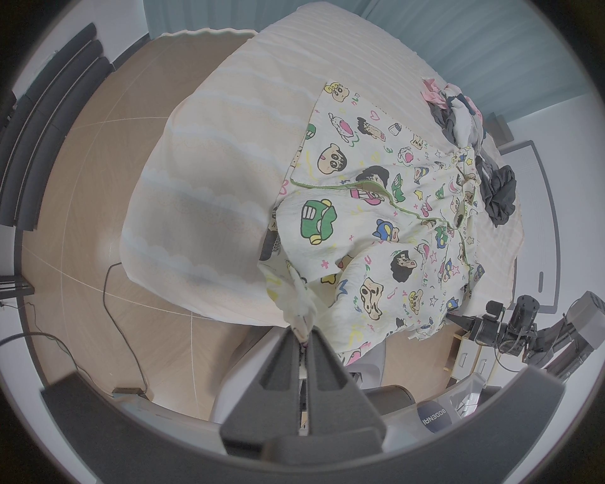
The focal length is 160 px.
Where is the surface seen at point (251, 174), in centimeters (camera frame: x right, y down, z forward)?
(-5.6, -7.6, 17.3)

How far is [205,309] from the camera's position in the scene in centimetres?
17.0

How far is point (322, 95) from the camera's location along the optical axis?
217mm

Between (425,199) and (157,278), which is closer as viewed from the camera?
(157,278)

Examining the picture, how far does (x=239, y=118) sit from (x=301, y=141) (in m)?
0.090

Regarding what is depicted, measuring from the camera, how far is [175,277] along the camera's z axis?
5.80 inches

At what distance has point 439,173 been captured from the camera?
27.4 cm

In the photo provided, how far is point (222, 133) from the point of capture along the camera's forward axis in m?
0.168

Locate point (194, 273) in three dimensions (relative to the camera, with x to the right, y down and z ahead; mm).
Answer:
(-112, 33, 151)

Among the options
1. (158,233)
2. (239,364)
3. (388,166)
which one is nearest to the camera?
(158,233)

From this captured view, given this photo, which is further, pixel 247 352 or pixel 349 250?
pixel 247 352

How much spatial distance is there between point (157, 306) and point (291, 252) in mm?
663

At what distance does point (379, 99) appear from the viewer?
265mm

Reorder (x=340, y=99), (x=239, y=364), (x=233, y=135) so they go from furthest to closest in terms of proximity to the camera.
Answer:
(x=239, y=364)
(x=340, y=99)
(x=233, y=135)

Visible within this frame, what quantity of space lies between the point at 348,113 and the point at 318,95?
61 millimetres

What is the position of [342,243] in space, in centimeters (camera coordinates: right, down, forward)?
(4.3, 0.2, 16.9)

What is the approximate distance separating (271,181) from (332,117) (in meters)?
0.161

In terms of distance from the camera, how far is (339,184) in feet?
0.600

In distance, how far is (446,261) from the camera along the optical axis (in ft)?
0.889

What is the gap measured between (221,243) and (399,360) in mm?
1165

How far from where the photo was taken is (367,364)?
1.305ft

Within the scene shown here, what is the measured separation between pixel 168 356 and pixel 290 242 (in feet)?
2.479

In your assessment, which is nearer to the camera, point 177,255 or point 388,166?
point 177,255
